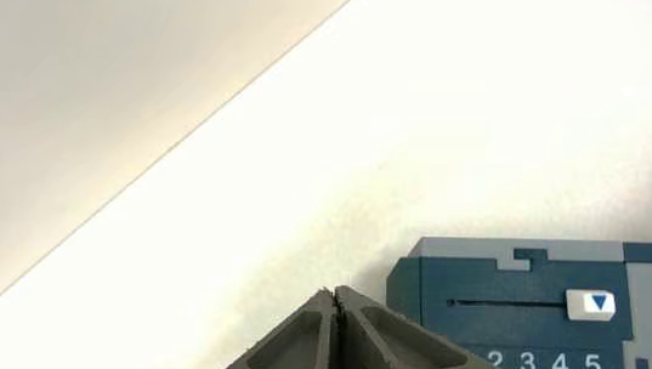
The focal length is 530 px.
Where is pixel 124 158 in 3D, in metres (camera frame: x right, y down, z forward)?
(-0.135, -0.017, 0.347)

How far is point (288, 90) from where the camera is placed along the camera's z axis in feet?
1.29

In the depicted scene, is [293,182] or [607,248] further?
[293,182]

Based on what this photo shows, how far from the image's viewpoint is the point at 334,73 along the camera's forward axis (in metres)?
0.40

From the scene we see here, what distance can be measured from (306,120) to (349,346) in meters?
0.28

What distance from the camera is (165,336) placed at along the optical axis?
337 millimetres

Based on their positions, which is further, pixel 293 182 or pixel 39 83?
pixel 293 182

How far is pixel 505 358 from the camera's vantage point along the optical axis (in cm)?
24.6

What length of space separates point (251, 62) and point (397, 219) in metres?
0.15

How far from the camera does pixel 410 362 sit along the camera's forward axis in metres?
0.09

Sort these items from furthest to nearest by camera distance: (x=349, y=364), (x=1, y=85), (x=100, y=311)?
(x=100, y=311) → (x=1, y=85) → (x=349, y=364)

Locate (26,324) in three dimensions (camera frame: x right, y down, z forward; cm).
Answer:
(-20.4, 9.5, 34.1)

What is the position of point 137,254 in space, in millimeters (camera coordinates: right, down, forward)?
(-131, 48, 356)

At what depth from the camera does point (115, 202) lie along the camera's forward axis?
0.37 metres

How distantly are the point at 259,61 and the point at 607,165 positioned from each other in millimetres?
253

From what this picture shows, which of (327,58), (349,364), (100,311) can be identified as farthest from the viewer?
(327,58)

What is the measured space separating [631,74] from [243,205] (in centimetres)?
29.3

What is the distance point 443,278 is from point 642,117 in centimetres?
22.5

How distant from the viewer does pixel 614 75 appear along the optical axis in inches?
15.46

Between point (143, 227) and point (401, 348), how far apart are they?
30.0 cm

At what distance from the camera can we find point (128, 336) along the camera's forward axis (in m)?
0.34

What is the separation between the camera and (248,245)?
1.168ft

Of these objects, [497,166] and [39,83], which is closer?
[39,83]
